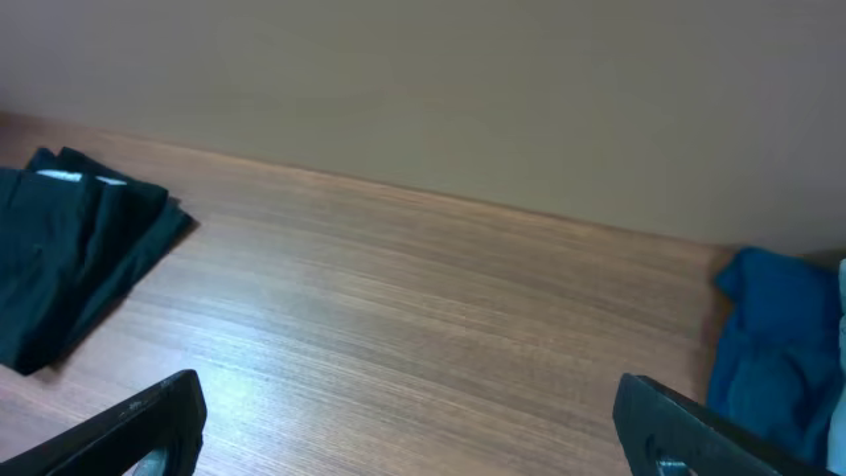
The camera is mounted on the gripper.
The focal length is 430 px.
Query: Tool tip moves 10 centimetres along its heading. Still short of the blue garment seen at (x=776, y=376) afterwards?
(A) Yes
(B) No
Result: A
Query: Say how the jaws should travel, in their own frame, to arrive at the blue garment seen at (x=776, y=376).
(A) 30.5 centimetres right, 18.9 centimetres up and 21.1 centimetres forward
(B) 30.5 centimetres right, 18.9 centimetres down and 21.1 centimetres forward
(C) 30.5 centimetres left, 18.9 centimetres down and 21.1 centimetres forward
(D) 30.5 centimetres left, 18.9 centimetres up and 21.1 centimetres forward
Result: B
